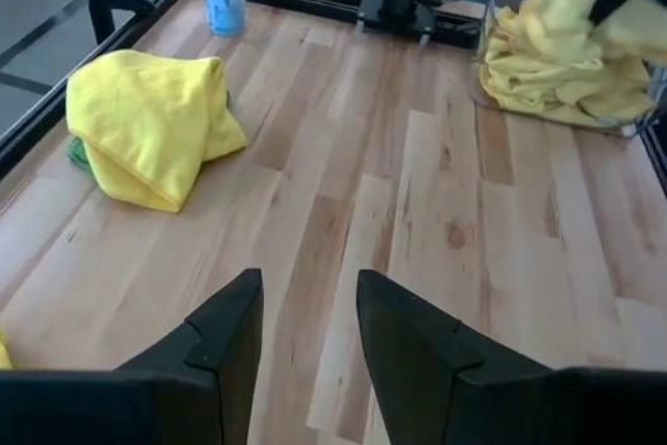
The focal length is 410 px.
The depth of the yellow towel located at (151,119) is 41.3 centimeters.
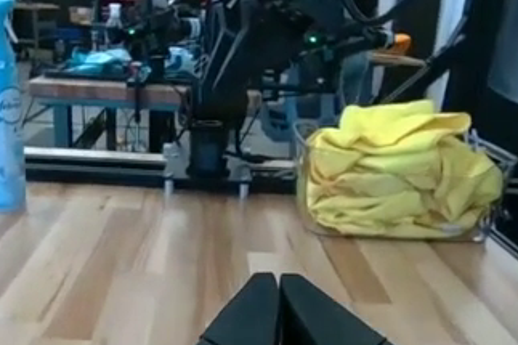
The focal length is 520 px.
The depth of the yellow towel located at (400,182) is 60.5 centimeters.
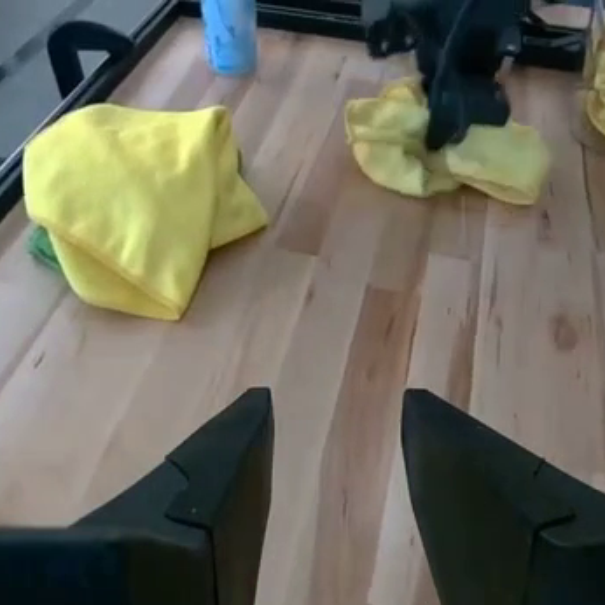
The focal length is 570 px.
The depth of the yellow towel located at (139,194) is 41.8 centimeters.
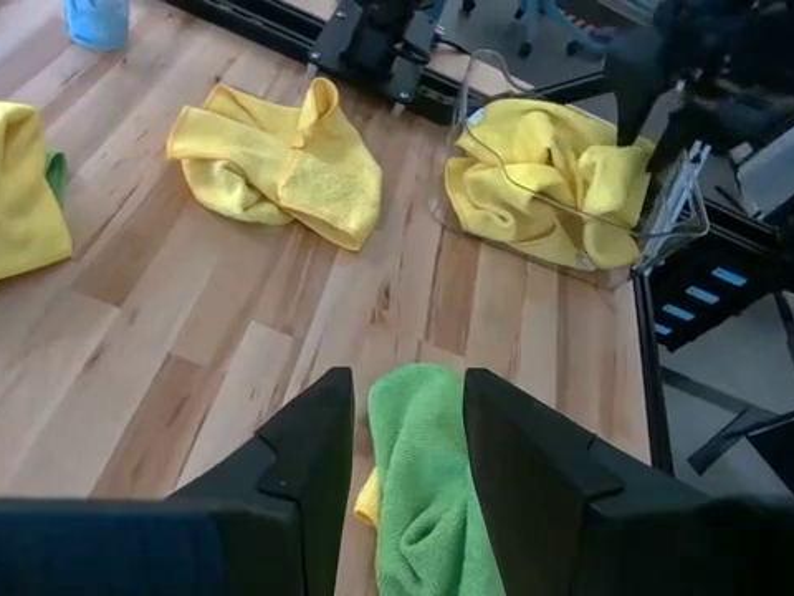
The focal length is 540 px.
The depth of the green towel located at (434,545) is 31.5 centimeters.
